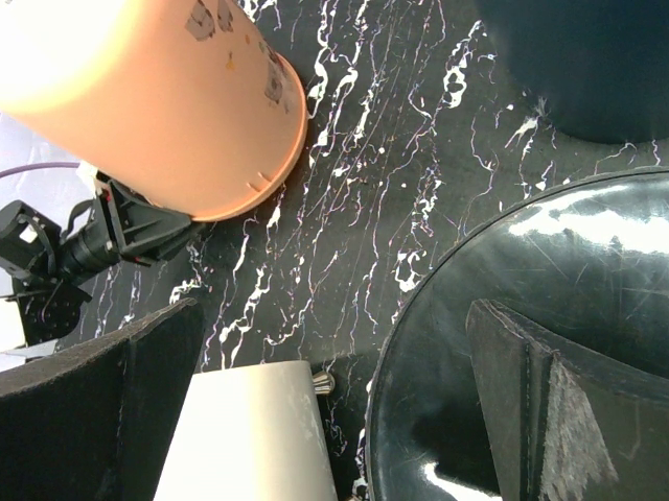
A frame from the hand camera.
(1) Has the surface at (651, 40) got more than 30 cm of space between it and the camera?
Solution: No.
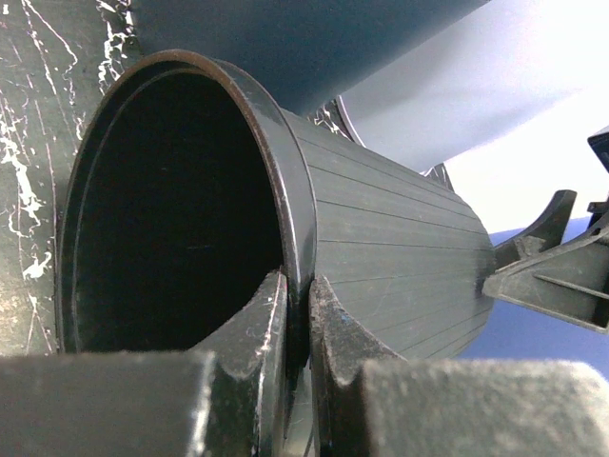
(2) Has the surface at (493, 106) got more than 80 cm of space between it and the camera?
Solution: No.
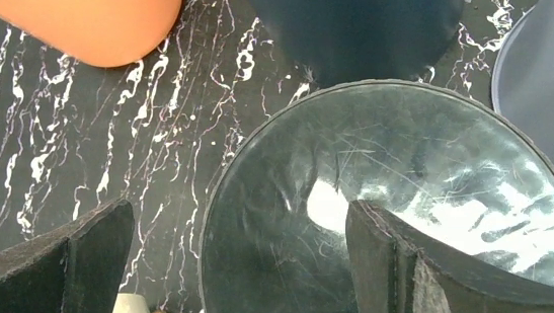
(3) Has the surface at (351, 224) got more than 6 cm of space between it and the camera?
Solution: Yes.
